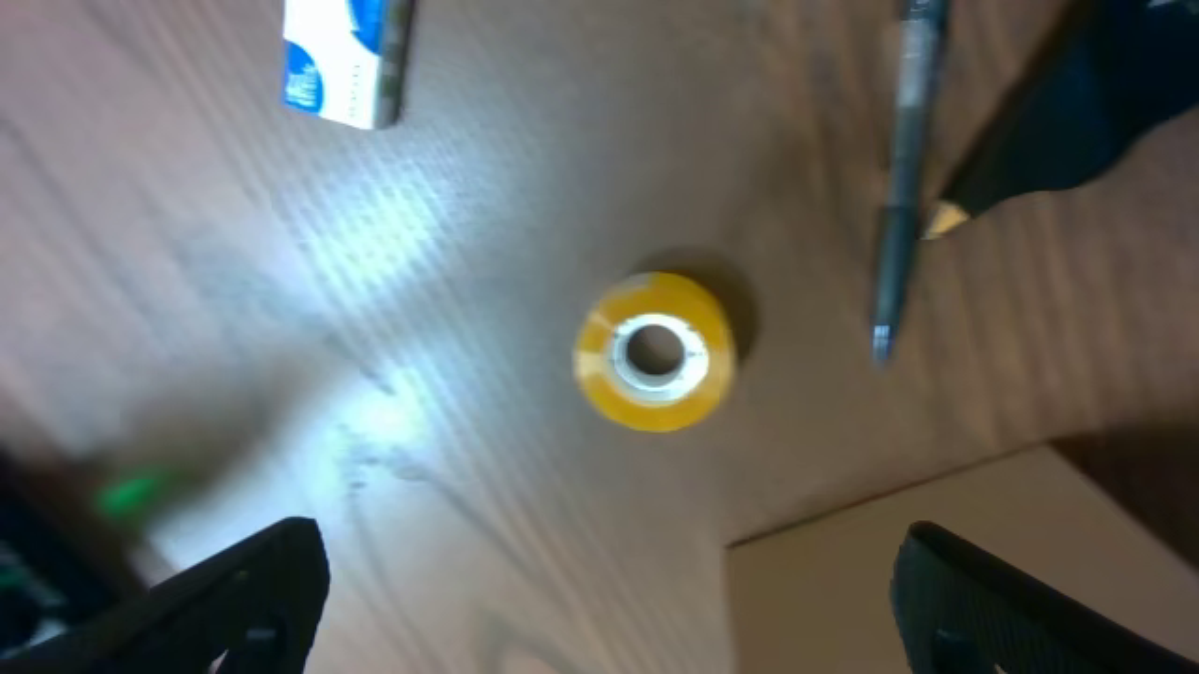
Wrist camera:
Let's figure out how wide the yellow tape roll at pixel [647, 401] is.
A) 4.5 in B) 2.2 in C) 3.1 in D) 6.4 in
B)

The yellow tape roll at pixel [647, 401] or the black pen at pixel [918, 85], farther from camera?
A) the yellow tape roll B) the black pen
A)

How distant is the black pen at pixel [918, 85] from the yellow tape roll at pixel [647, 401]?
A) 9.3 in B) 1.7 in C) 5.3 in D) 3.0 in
C)

